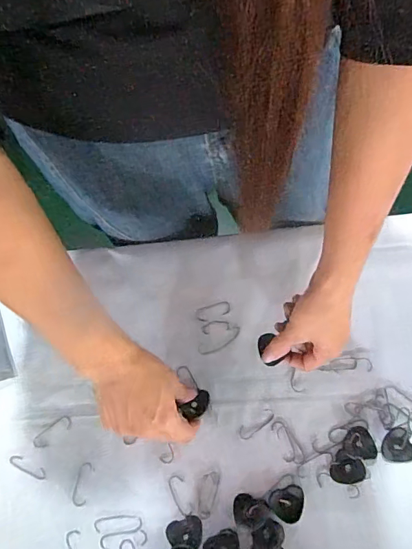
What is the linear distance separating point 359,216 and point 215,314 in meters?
0.218

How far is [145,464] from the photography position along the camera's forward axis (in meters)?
0.458

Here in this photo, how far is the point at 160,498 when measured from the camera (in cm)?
44.9

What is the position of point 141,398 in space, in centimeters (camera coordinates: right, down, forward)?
(-5.6, 11.1, 39.3)

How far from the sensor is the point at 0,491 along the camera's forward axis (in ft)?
1.515

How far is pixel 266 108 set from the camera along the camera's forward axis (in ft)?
1.109

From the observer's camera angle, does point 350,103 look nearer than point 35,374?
Yes

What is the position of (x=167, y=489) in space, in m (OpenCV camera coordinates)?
(-0.039, 0.225, 0.450)

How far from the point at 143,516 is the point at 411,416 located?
11.91 inches

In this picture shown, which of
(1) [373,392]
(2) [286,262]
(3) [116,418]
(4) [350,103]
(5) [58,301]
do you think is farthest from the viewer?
(2) [286,262]

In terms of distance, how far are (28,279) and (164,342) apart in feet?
0.649

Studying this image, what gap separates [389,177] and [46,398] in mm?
407

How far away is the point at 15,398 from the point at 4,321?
0.282ft

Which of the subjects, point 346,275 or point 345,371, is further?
point 345,371

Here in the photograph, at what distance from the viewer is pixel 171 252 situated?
51.6 cm

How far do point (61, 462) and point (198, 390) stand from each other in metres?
0.160

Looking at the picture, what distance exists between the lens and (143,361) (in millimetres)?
399

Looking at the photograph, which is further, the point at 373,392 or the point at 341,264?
the point at 373,392

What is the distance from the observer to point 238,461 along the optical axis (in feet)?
1.484

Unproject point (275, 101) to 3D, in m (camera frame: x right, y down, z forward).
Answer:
(0.053, -0.129, 0.331)

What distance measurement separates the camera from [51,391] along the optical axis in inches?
19.25

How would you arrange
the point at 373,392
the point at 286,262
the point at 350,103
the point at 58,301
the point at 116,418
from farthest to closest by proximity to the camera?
the point at 286,262 > the point at 373,392 > the point at 116,418 > the point at 58,301 > the point at 350,103

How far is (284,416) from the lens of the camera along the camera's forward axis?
46.4 cm
